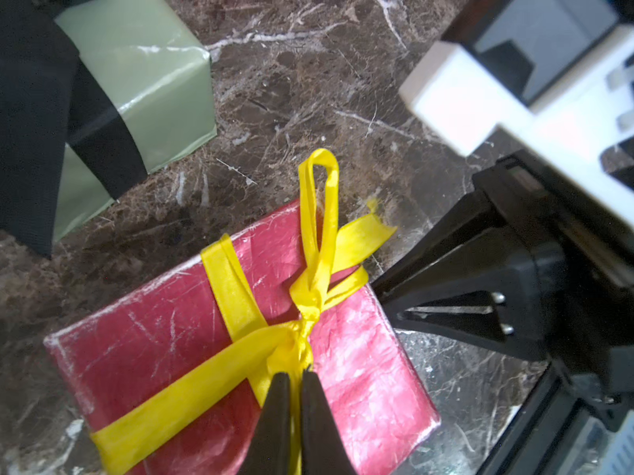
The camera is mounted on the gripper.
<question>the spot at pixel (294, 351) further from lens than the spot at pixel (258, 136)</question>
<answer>Nope.</answer>
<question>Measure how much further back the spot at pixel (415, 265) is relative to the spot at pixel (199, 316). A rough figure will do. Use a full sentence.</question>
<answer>From the viewpoint, the spot at pixel (415, 265) is farther than the spot at pixel (199, 316) by approximately 0.04 m.</answer>
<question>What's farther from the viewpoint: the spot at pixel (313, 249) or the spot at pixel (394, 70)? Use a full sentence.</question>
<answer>Between the spot at pixel (313, 249) and the spot at pixel (394, 70), the object deeper in the scene is the spot at pixel (394, 70).</answer>
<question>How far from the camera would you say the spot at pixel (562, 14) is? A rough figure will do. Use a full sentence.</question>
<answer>Seen from the camera, the spot at pixel (562, 14) lies at a depth of 0.08 m.</answer>
